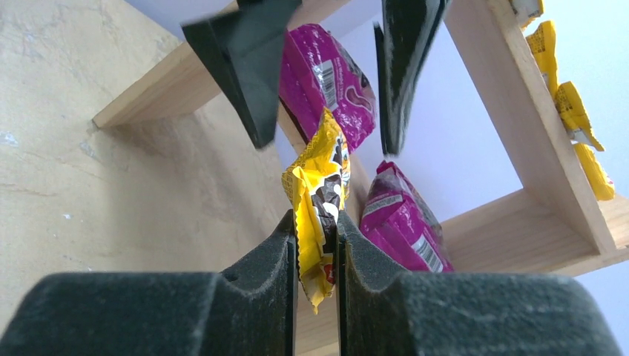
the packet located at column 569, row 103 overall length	5.6 centimetres
